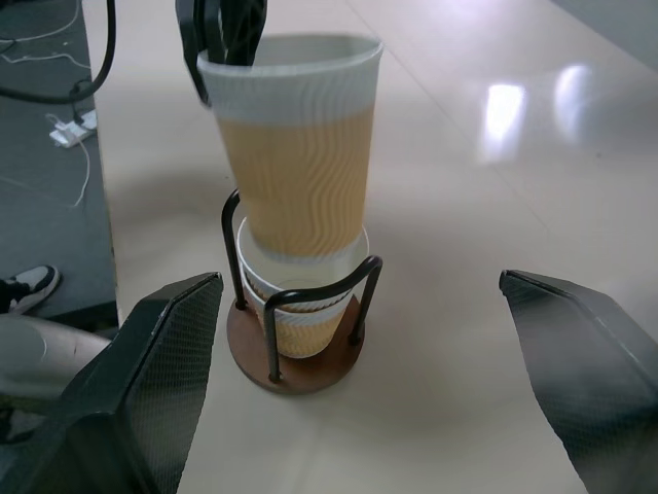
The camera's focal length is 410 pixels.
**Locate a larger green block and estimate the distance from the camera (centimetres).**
no larger green block visible

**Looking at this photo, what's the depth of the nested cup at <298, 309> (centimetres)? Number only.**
21.9

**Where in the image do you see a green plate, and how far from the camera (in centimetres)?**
not in this picture

